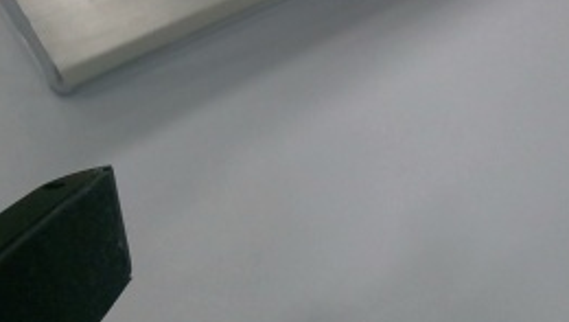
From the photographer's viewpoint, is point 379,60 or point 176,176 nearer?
point 176,176

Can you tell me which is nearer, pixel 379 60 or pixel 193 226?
pixel 193 226

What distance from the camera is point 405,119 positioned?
199 mm

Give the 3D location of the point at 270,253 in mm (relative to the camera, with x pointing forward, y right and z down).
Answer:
(163, -5, 32)

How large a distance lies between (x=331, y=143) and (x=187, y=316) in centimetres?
8.7

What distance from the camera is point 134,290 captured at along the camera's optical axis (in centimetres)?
15.8

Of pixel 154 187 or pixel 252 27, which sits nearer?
pixel 154 187

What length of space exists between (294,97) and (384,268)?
0.089 meters

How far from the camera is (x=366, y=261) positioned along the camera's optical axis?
159 millimetres

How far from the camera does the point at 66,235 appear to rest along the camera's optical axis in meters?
0.077

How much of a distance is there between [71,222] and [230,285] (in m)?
0.086

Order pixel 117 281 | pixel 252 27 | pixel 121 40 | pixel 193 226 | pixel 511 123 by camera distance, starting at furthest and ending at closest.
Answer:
1. pixel 252 27
2. pixel 121 40
3. pixel 511 123
4. pixel 193 226
5. pixel 117 281

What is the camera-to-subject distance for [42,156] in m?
0.198

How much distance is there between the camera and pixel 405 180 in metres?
0.180

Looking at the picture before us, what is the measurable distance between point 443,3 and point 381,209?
0.137 m

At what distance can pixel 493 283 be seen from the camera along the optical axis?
150mm

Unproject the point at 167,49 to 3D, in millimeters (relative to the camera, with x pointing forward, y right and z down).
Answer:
(231, -54, -52)

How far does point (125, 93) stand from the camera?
0.718 feet

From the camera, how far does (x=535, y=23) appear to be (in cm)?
23.7

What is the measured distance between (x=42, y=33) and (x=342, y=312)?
0.182 metres

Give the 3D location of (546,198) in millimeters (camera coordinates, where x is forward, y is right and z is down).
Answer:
(170, 98, 14)

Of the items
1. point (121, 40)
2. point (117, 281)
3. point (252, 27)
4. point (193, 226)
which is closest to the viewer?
point (117, 281)

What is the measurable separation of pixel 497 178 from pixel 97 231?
0.148 metres
